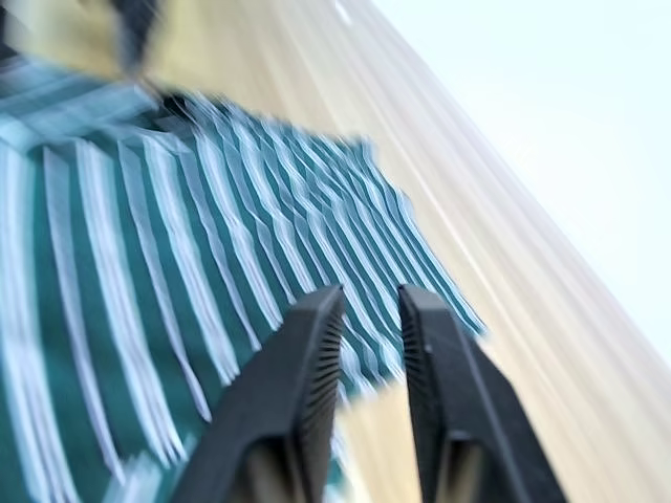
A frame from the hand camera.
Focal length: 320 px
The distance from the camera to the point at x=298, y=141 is 0.368 metres.
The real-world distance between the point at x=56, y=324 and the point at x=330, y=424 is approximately 0.151 metres.
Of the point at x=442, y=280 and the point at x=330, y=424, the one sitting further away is the point at x=442, y=280.
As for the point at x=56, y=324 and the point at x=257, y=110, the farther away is the point at x=257, y=110.
